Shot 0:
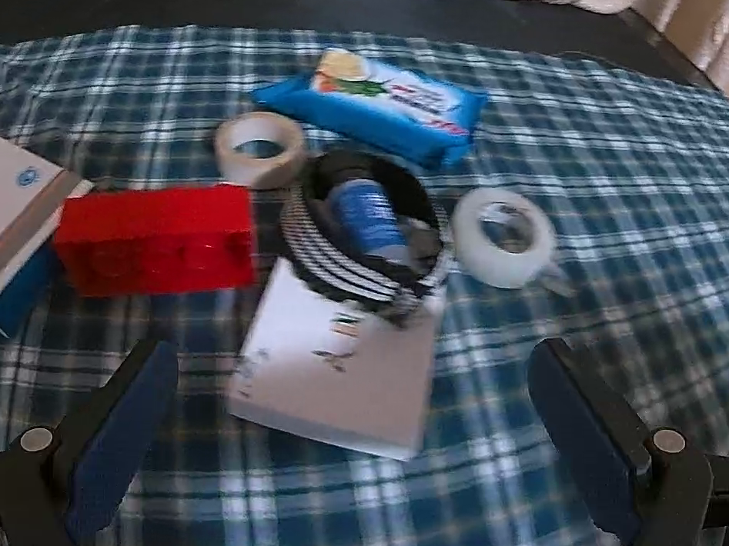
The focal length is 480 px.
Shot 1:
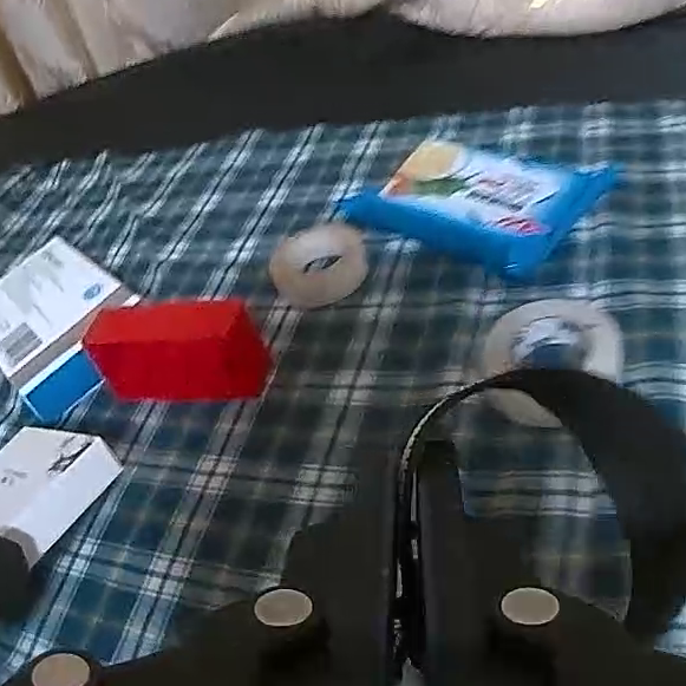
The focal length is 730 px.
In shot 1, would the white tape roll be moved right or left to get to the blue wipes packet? right
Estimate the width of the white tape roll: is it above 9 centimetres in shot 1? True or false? false
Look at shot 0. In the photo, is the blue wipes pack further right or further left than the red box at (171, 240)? right
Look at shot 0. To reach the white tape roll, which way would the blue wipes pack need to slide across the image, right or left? left
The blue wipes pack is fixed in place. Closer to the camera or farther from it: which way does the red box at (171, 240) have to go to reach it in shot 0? farther
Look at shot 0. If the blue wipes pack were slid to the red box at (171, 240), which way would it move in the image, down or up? down
